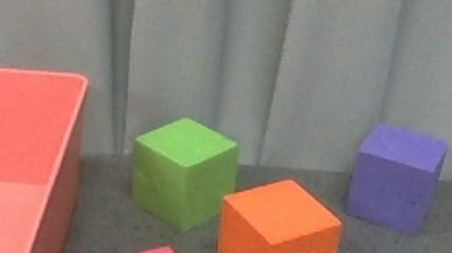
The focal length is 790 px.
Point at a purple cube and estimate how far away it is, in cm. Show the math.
Pixel: (401, 159)
Edge pixels: (380, 224), (409, 130)
Span in the image = √((409 - 380)² + (224 - 130)²) = 98 px
Physical span ≈ 8.1 cm
Distance from the camera = focal length · physical span / span in the image = 790 · 8.1 / 98 = 65.3 cm
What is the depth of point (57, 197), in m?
0.514
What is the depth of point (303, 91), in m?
0.675
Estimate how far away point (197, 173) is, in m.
0.604
